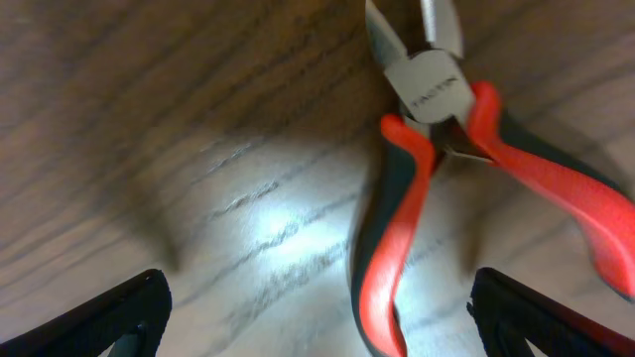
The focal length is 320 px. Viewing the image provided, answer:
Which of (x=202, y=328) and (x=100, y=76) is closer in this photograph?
(x=100, y=76)

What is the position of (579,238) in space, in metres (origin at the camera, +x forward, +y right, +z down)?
(0.093, 0.078, 0.018)

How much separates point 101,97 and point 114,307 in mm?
50

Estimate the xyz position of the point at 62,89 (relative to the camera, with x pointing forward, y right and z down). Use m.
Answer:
(0.078, -0.062, -0.021)

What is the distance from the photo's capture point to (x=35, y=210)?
0.306 feet

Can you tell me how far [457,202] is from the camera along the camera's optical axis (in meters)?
0.089

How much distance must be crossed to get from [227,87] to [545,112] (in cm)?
7.7

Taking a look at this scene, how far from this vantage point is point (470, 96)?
67mm

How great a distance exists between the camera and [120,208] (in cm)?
9.2

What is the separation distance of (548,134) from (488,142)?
2.4cm

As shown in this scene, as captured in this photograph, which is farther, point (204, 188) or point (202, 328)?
point (202, 328)

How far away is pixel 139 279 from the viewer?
85 mm

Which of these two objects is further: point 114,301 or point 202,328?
point 202,328

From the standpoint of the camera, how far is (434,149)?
75 millimetres

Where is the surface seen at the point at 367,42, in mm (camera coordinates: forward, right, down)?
(72, 12, -30)

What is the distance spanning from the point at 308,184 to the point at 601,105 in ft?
0.244

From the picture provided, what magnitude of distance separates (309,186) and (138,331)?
0.059 m

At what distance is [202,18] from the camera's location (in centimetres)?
7.1

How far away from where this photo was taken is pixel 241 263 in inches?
3.92

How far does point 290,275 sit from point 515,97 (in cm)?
7.9

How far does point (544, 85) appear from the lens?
7.5cm
